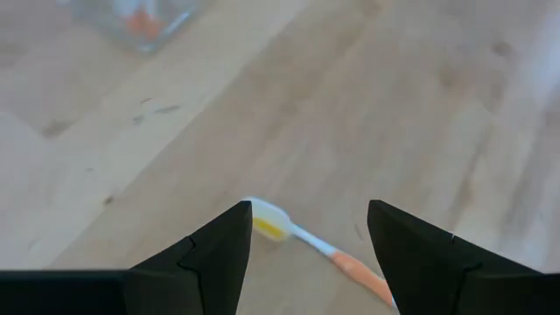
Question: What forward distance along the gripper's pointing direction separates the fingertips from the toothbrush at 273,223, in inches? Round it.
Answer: approx. 2 inches

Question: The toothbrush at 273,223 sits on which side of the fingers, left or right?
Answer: left

